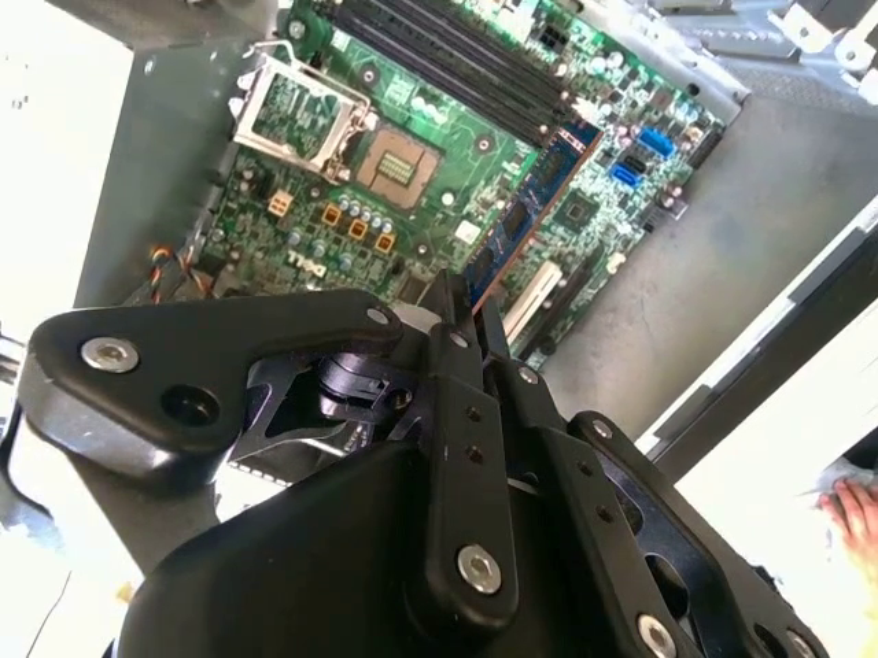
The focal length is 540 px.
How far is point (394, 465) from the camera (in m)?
0.083
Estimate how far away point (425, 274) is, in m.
0.361
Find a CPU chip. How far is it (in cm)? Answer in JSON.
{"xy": [398, 167], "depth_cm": 32.5}
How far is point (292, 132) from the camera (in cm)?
31.4
